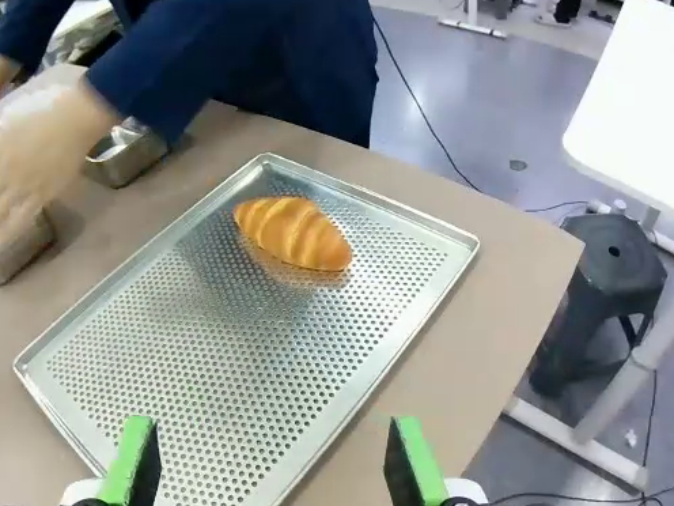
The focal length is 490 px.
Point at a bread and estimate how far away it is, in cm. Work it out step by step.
Pixel: (290, 227)
Endpoints: (280, 259), (309, 200)
Span in the image = √((309 - 280)² + (259 - 200)²) = 66 px
Real span ≈ 6.7 cm
Depth = focal length × real span / span in the image = 490 × 6.7 / 66 = 49.7 cm
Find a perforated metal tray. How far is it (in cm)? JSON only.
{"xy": [250, 352], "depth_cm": 44.6}
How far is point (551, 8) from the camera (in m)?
2.969
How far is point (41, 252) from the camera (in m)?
0.593
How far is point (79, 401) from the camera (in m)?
0.441
